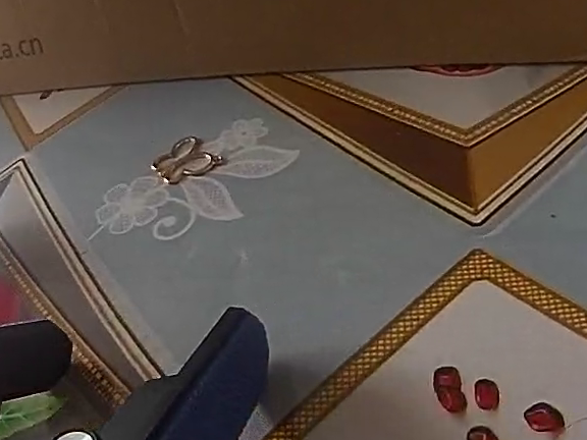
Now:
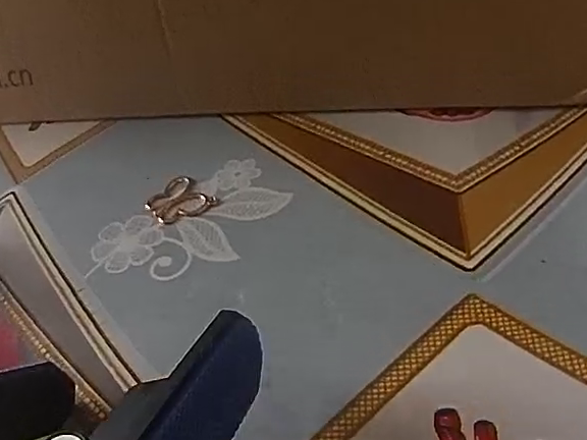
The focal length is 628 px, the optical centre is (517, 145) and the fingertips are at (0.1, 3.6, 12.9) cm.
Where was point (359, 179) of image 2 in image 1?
[366, 135]
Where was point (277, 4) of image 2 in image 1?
out of view
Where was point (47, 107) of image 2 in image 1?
[57, 75]
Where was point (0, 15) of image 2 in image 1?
out of view
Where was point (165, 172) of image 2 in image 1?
[172, 133]
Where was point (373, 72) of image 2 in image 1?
[382, 28]
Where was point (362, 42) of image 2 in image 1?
out of view
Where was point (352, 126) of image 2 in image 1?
[361, 83]
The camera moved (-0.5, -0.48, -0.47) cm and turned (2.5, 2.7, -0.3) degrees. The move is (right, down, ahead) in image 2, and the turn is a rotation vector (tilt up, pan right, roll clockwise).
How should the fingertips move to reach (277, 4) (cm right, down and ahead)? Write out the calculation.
Same point in image 1: out of view, so can't triangulate
Depth ≈ 16.7 cm
Right of the camera ≈ -6.9 cm
Down from the camera ≈ -4.0 cm
From the fingertips = (right, down, depth) - fingertips = (-6.9, -4.0, 16.7) - (0.1, 3.6, 12.9) = (-7.0, -7.6, 3.8) cm
Would closing now pinch that exact spot? no
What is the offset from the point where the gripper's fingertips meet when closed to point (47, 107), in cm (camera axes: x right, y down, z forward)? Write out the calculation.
Same point in image 1: (57, 75)
Lens distortion: too large to triangulate
Depth ≈ 17.8 cm
Right of the camera ≈ -16.8 cm
Down from the camera ≈ -1.4 cm
From the fingertips = (right, down, depth) - fingertips = (-16.8, -1.4, 17.8) - (0.1, 3.6, 12.9) = (-16.9, -5.0, 4.9) cm
Would closing now pinch that exact spot? no
